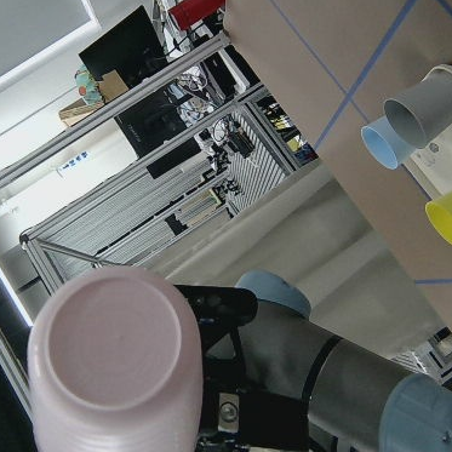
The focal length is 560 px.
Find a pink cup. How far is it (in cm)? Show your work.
Position in the image: (114, 361)
Endpoints: (28, 359), (200, 359)
Apparent size = 200 - 28 = 172 px
Actual size ≈ 5.9 cm
Depth = focal length × actual size / apparent size = 560 × 5.9 / 172 = 19.2 cm
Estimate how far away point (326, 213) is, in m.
1.97
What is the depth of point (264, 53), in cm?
133.3
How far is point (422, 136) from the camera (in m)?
0.72
